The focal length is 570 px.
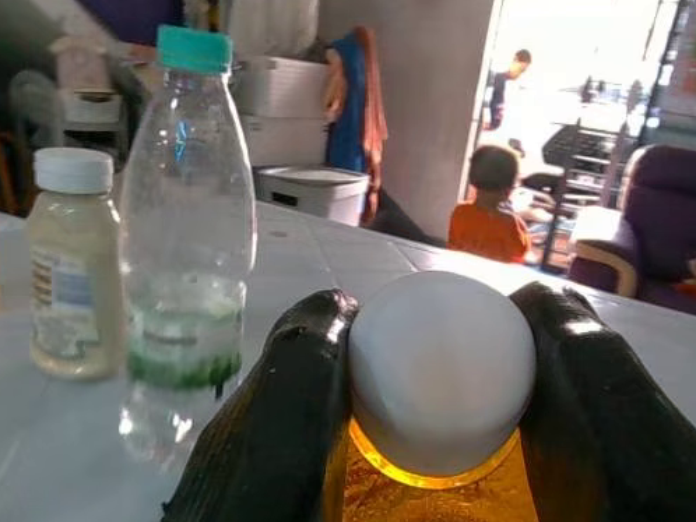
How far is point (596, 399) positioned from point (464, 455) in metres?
0.021

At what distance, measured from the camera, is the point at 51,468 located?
268mm

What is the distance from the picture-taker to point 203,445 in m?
0.065

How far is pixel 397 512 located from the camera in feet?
0.306

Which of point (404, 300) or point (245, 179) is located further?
point (245, 179)

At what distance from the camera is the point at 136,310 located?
0.242 meters

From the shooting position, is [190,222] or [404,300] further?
[190,222]

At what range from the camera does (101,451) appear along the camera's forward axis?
28.3 centimetres

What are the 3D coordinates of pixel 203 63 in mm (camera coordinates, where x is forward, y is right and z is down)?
(231, -57, -78)

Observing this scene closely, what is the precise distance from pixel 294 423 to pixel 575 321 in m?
0.041

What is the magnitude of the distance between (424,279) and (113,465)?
0.243m

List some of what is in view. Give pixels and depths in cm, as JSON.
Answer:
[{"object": "round white cap", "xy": [442, 390], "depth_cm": 7.4}]

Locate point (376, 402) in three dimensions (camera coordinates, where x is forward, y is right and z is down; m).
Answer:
(0.076, 0.004, 0.019)

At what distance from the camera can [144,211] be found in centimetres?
23.2

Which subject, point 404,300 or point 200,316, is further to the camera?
point 200,316

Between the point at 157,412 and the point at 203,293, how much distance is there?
0.059 meters

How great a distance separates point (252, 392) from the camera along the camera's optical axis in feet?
0.219

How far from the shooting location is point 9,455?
0.896ft
